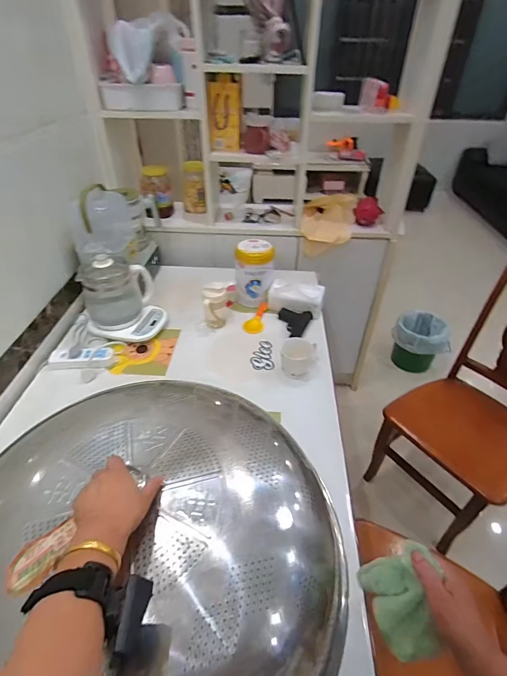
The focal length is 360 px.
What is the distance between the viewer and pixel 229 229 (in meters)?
1.472

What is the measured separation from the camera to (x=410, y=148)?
127.3 centimetres

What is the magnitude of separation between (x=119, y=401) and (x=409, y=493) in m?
1.288

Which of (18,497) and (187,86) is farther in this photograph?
(187,86)

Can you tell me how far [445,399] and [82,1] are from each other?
171.7 cm

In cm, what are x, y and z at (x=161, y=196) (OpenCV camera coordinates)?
(-37.8, -57.9, 147.7)

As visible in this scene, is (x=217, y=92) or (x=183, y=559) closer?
(x=183, y=559)

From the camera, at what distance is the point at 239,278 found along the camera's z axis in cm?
117.8

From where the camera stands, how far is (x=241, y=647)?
1.598 feet

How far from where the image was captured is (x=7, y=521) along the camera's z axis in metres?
0.494

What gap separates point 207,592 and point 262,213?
4.467 feet

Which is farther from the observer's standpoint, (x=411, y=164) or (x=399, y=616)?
(x=411, y=164)

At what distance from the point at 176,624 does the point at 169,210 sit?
1400mm

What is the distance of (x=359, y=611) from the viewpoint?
55.8 cm

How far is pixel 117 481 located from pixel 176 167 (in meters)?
2.488

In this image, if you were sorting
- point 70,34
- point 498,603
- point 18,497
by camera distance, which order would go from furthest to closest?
point 70,34, point 498,603, point 18,497

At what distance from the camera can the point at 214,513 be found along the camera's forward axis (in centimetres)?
51.6

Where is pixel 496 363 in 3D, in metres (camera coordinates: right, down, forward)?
(0.921, 0.096, 1.365)

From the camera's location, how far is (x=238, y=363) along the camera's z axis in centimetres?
101.2

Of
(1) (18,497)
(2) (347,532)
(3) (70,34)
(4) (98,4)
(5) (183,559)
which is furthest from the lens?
(4) (98,4)

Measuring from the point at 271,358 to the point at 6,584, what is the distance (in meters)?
0.724

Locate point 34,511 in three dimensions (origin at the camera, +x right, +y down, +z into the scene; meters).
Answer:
(-0.306, 0.243, 0.505)

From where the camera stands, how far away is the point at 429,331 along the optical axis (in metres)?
2.152
